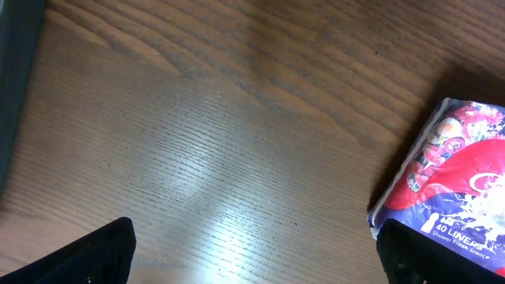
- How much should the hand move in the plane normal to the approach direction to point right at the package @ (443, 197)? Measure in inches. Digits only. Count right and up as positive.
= 5.2, -1.6
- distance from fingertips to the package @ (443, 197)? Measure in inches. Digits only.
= 6.1
